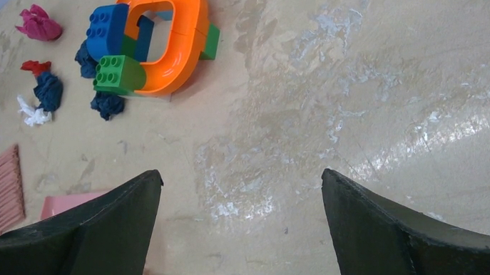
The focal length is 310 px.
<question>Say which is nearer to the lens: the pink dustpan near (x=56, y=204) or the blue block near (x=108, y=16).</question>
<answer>the blue block</answer>
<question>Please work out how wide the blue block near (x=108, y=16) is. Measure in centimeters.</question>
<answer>3.6 cm</answer>
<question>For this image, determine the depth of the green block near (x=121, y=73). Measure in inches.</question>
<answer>11.6 in</answer>
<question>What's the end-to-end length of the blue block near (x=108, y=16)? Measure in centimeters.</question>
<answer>5.7 cm</answer>
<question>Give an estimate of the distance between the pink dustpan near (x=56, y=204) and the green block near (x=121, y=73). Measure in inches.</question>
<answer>8.7 in</answer>
